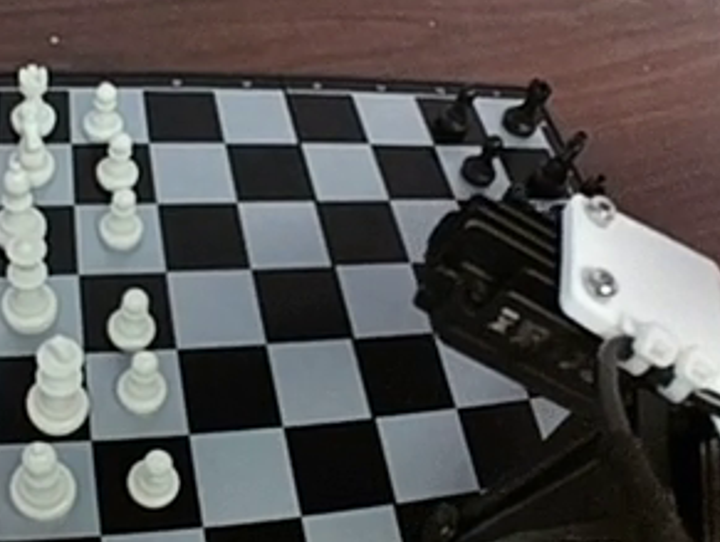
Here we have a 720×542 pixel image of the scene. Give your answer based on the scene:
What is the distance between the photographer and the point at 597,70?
48.2 cm

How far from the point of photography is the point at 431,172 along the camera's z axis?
36.2 centimetres

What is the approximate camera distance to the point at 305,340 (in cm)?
29.4

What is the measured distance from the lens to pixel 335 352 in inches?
11.59

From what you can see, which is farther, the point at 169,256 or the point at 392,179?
the point at 392,179

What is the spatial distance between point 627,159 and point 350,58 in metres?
0.160

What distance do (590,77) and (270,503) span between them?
0.330 meters

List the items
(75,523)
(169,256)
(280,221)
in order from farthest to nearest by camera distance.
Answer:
(280,221) → (169,256) → (75,523)

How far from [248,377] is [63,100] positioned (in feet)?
0.475

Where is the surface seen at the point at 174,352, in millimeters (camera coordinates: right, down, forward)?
(-62, 28, 275)

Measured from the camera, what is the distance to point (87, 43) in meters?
0.371

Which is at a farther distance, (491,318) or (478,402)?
(478,402)

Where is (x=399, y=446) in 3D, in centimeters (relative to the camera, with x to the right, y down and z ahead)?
(1.4, 6.0, 28.1)

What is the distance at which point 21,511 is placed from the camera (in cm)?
22.8

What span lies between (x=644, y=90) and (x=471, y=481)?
0.997 feet

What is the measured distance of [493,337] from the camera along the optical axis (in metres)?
0.174

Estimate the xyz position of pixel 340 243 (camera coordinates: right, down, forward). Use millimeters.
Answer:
(-8, -11, 323)

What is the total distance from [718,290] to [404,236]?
163 mm

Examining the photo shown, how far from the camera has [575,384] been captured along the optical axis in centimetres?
17.8

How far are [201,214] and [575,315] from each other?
7.22 inches

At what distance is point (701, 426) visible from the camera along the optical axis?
0.190m

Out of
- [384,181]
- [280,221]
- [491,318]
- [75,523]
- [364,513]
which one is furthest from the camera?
[384,181]

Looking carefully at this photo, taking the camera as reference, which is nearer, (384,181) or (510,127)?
(384,181)
